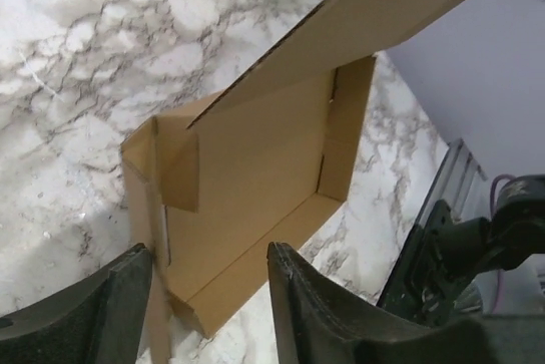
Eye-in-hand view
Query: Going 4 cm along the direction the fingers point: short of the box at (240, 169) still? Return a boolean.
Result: true
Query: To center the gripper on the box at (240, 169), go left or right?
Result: right
